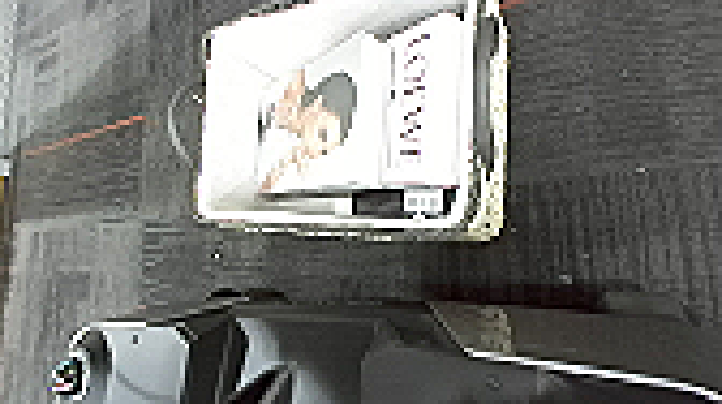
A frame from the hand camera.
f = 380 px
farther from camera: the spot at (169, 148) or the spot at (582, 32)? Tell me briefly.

The spot at (169, 148) is further.

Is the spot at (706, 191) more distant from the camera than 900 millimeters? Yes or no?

no

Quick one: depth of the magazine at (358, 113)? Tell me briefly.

It's 403 millimeters away.

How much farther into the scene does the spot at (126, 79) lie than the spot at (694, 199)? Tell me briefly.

About 559 millimeters.

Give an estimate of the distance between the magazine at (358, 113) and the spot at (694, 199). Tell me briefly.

Roughly 364 millimeters.

